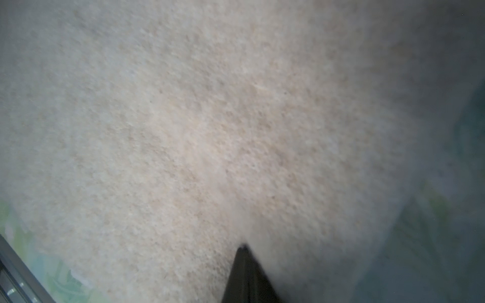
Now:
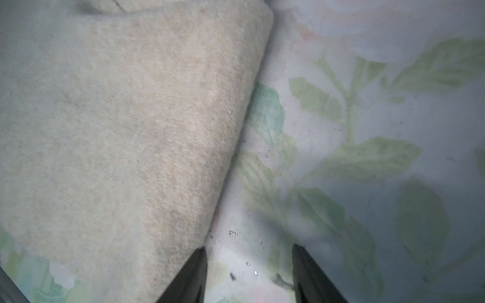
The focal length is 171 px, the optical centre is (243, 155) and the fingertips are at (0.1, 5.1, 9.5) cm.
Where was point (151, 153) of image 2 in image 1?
[241, 147]
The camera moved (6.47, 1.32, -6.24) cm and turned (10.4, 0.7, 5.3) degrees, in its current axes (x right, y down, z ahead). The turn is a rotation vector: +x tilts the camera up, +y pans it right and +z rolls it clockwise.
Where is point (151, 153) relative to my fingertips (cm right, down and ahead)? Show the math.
Same point in image 1: (241, 147)
Lens distortion: small
Corrected for the turn = (241, 147) rotated by (-10.4, -0.7, -5.3) degrees = (240, 178)
Disparity in x = 240 - 151 = 89 px
Pixels from centre = 240 - 243 = -3 px
Depth = (focal length * move right - pixels from centre * move ahead) / disparity = (171 * 6.47 - (-3) * (-6.24)) / 89 = (1106.37 - 18.72) / 89 = 1087.65 / 89 = 12.2 cm
Right of the camera = (x - centre x) * depth / focal length = (151 - 243) * 12.2 / 171 = -6.6 cm
Down from the camera = (y - centre y) * depth / focal length = (153 - 155) * 12.2 / 171 = -0.1 cm
From the fingertips = (right, down, depth) - fingertips = (-6.6, -0.1, 12.2) - (0.1, 5.1, 9.5) = (-6.7, -5.2, 2.7) cm
Would closing now pinch that exact spot? no
